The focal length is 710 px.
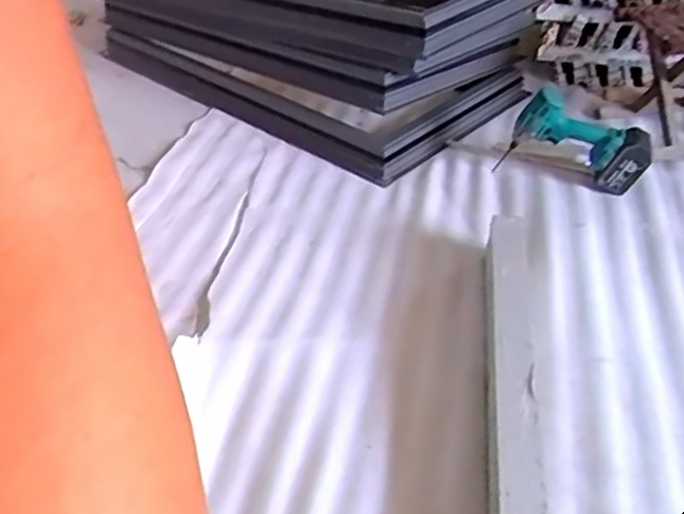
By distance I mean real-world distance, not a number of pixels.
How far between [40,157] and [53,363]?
0.124 feet

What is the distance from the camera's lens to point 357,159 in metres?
1.548

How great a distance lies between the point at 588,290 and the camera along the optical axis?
3.866 feet

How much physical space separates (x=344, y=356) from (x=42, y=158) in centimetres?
102.2

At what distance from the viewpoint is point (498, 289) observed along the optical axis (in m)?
1.116

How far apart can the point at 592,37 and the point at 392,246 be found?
33.94 inches

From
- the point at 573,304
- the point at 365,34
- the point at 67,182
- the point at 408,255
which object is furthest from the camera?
the point at 365,34

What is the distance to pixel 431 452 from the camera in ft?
3.115

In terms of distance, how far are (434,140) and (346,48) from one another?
28.9cm

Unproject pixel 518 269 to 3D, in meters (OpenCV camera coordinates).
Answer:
(0.290, 0.020, 1.179)

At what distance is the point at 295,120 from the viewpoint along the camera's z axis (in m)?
1.712

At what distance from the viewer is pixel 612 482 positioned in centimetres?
91.0

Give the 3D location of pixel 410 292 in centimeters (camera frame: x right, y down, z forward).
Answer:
(11.7, 6.0, 120.9)

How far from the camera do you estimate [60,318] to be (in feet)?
0.423

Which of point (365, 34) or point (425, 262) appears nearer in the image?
point (425, 262)

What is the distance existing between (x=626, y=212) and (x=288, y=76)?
0.825 meters

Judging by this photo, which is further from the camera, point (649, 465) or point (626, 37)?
point (626, 37)

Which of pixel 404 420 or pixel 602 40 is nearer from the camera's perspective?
pixel 404 420

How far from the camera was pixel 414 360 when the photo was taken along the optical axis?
1104 mm

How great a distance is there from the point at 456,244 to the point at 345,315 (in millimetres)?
248

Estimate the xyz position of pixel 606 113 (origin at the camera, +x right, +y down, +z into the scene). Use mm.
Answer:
(613, -334, 1660)

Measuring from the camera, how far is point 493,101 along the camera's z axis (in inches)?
69.32

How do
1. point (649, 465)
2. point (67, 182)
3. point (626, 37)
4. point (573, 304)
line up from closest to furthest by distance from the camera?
1. point (67, 182)
2. point (649, 465)
3. point (573, 304)
4. point (626, 37)
